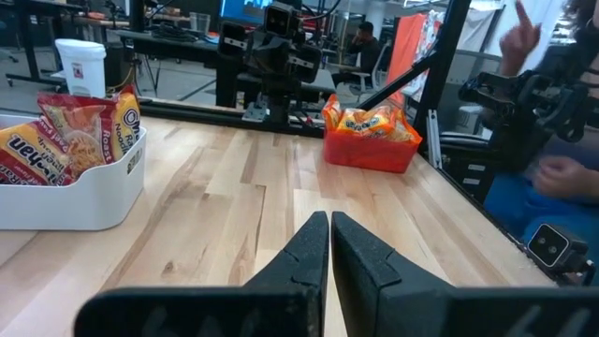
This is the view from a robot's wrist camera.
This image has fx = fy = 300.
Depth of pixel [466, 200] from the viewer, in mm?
542mm

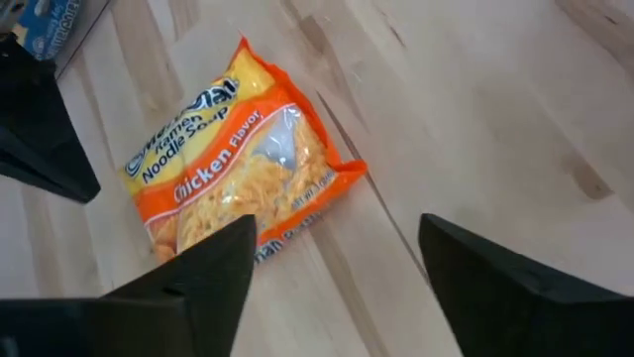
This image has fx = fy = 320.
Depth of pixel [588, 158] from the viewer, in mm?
139mm

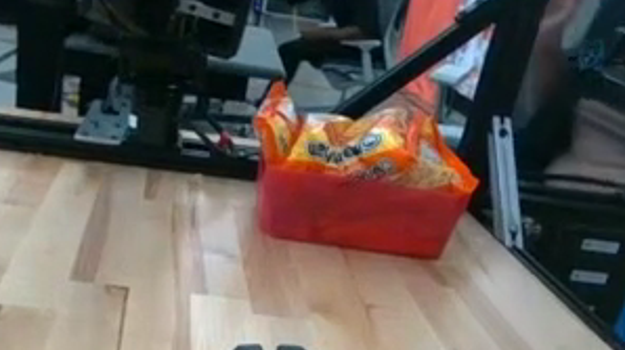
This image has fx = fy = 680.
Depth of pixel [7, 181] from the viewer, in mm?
609mm

